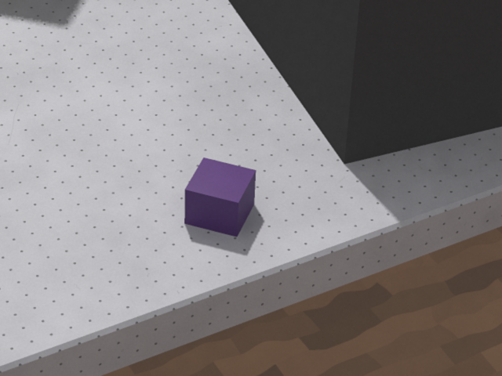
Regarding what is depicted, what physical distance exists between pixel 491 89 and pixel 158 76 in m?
0.18

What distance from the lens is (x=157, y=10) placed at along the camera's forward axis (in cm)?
90.2

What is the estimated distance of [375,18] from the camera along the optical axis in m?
0.74

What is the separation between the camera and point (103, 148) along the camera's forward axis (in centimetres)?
80.3

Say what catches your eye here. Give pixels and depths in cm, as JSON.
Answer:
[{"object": "block", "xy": [220, 197], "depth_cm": 74.2}]

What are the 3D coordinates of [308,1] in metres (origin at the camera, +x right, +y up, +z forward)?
(0.030, 0.096, 0.795)

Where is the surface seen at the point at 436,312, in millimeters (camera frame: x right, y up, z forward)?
(197, -133, 1626)

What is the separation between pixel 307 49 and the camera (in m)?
0.81

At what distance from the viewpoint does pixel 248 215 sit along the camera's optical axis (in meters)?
0.77

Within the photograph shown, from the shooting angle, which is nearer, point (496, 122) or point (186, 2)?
point (496, 122)

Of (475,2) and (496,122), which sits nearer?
(475,2)

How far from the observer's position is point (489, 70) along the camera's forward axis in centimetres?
79.7

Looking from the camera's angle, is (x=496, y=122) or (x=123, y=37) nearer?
(x=496, y=122)

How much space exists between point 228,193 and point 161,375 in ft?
2.71

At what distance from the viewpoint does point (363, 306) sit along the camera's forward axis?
64.17 inches

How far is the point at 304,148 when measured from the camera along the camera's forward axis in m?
0.81

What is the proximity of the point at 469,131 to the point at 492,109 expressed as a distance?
0.02 metres

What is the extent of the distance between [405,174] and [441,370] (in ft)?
2.62
